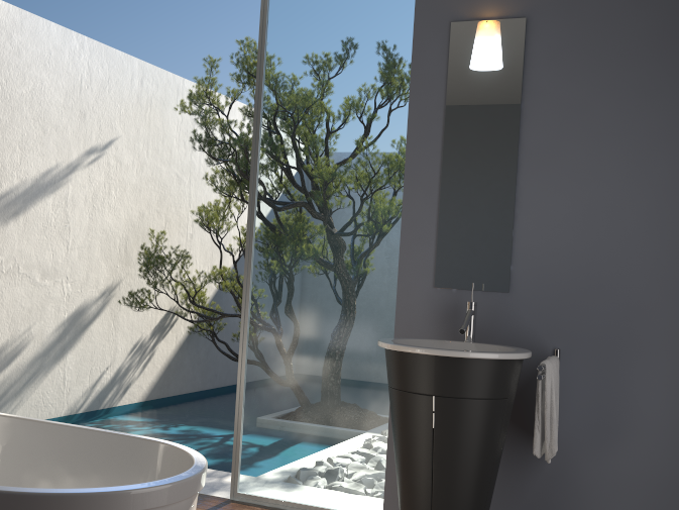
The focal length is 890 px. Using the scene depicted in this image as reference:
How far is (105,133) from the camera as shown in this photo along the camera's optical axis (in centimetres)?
727

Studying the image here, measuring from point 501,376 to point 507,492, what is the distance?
2.65ft

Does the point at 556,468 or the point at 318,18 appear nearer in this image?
the point at 556,468

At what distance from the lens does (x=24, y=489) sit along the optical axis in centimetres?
225

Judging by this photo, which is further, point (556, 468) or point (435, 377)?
point (556, 468)

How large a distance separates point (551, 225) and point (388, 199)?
84 centimetres

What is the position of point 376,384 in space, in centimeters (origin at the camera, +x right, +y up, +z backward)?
(19, -65, -450)

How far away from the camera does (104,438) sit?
10.1ft

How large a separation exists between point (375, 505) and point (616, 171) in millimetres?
1985

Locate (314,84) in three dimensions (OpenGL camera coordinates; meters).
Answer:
(-0.13, 0.89, -4.70)

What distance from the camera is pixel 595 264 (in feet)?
13.2

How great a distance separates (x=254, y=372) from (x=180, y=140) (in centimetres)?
409

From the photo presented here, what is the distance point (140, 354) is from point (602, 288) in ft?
16.1

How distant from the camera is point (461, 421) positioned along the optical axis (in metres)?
3.57

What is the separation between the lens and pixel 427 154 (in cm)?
434

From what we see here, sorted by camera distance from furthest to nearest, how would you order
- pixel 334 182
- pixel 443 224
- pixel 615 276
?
pixel 334 182, pixel 443 224, pixel 615 276

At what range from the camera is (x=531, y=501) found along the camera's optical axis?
4.08 m

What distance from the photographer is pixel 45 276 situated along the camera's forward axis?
666 cm

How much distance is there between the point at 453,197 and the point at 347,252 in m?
0.65

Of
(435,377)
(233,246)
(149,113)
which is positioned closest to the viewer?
(435,377)

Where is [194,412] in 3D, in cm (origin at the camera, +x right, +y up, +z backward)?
(-129, -140, -784)

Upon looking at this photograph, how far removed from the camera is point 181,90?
8309 mm
